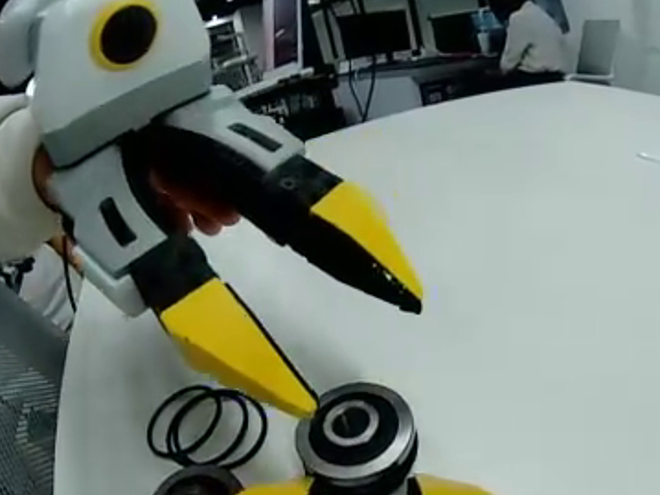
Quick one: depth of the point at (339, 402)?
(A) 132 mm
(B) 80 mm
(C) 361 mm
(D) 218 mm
A
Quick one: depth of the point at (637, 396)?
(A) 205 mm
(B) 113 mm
B
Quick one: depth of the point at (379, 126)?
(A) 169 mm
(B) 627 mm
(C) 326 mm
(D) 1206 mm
B
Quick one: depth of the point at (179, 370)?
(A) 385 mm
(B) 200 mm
B
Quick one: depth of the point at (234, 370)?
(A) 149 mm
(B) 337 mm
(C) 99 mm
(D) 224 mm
C
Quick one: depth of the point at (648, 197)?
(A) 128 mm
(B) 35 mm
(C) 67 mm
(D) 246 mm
D
